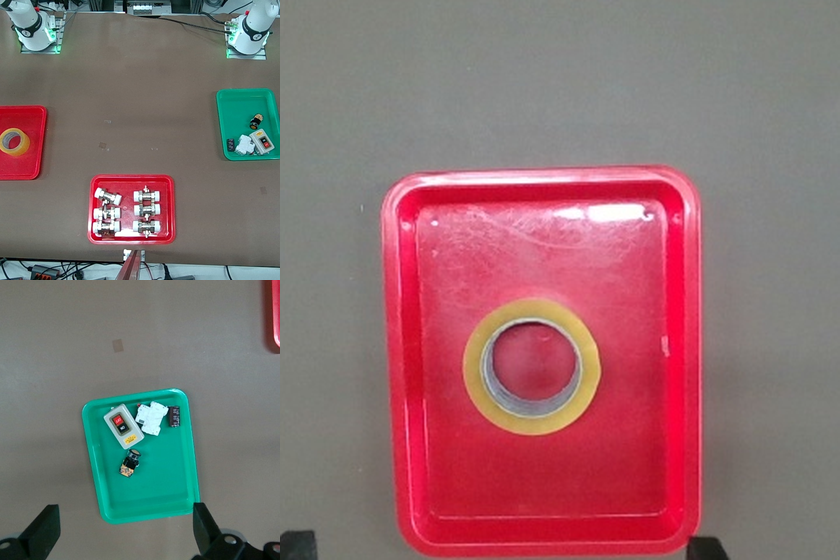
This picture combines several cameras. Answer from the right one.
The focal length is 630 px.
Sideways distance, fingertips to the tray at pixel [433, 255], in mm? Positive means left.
+87
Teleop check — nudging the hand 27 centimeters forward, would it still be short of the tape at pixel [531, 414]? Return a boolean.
true
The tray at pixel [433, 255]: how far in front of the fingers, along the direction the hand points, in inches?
15.9
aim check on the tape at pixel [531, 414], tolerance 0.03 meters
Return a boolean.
false
